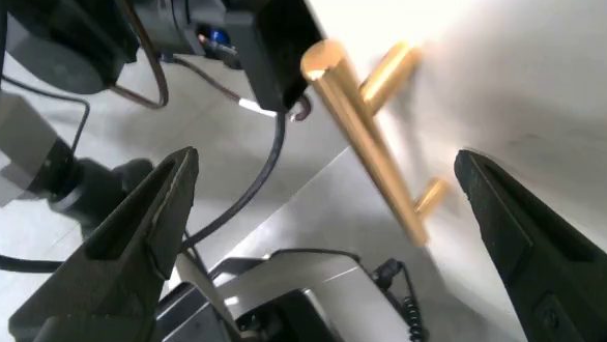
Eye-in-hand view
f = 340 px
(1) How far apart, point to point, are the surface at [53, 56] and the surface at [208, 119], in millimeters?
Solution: About 484 millimeters
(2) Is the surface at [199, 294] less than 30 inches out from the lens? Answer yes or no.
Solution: Yes
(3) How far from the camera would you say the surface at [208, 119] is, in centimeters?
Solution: About 70.0 centimeters
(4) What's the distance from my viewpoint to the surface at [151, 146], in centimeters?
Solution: About 69.4 centimeters
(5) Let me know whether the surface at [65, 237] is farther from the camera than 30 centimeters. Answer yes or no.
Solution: Yes
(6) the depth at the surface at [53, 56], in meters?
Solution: About 0.218 meters
